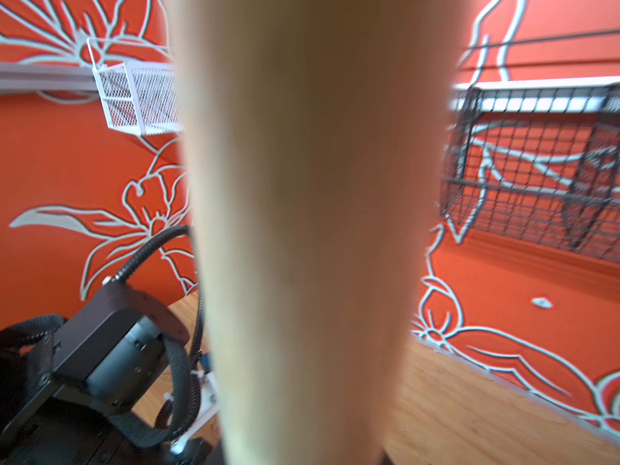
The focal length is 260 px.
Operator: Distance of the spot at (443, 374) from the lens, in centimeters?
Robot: 44.3 cm.
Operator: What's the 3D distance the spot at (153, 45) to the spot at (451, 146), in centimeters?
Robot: 54.2 cm.
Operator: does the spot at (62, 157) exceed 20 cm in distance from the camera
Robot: Yes.
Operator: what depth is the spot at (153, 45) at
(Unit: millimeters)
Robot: 459 mm.
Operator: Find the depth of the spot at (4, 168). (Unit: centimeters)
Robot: 35.5 cm.
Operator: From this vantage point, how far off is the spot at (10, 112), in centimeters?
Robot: 34.7 cm.
